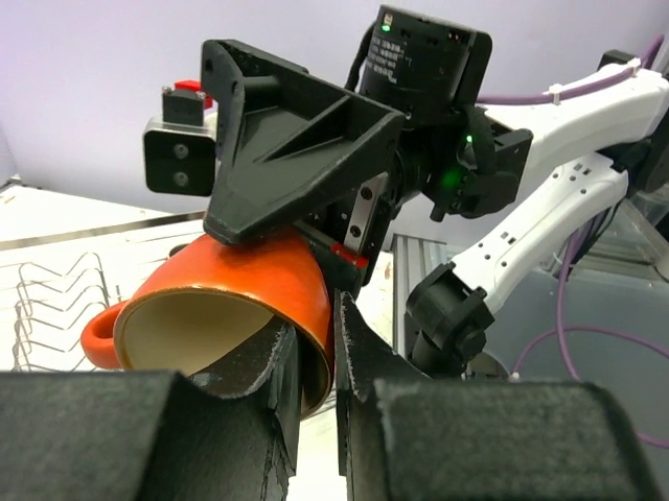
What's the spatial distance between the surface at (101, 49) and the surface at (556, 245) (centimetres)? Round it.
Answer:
The distance is about 71 centimetres.
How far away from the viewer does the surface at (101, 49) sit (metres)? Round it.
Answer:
Roughly 0.63 metres.
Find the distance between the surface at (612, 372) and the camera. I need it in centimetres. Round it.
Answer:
57 centimetres from the camera.
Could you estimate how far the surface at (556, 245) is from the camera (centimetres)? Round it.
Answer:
43 centimetres, roughly.
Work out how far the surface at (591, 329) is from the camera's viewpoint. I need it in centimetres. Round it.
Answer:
The surface at (591, 329) sits about 63 centimetres away.
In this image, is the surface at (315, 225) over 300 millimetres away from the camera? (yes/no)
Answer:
no
